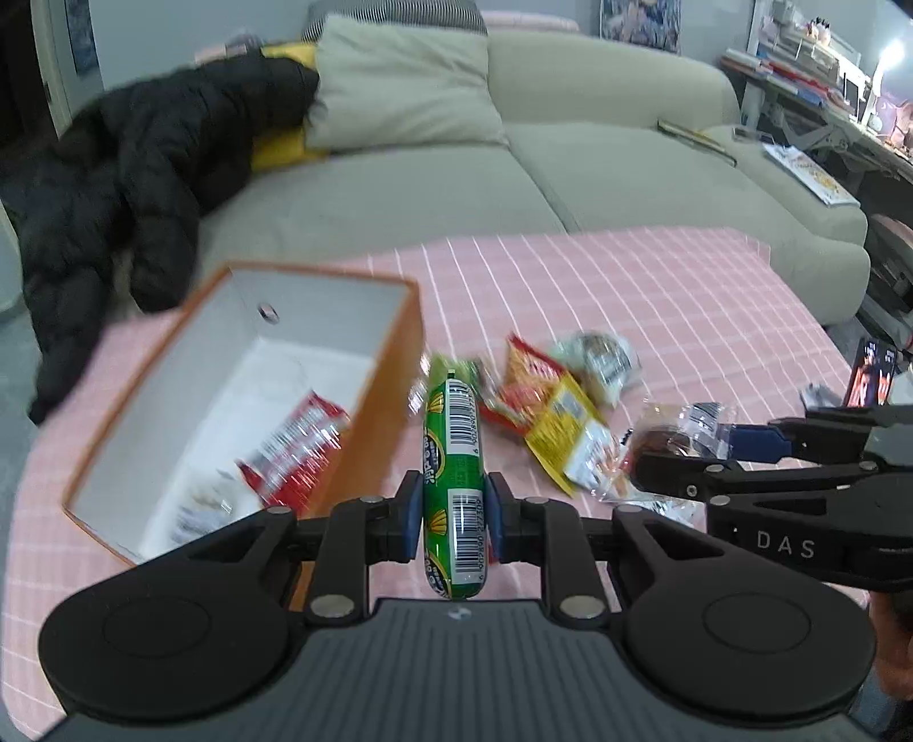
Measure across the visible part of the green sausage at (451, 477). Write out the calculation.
Real size ~ 2.1 cm
Opposite edges: (423, 478), (484, 477)
Size in pixels = sqrt((484 - 423)**2 + (478 - 477)**2) = 61 px
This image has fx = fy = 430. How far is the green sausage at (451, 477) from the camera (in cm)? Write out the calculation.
Depth = focal length * real size / size in pixels = 430 * 2.1 / 61 = 14.8 cm
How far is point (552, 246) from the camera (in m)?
0.60
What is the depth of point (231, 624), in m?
0.05
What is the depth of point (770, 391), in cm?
41.8
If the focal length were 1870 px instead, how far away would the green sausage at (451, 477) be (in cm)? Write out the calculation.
Depth = focal length * real size / size in pixels = 1870 * 2.1 / 61 = 64.4 cm
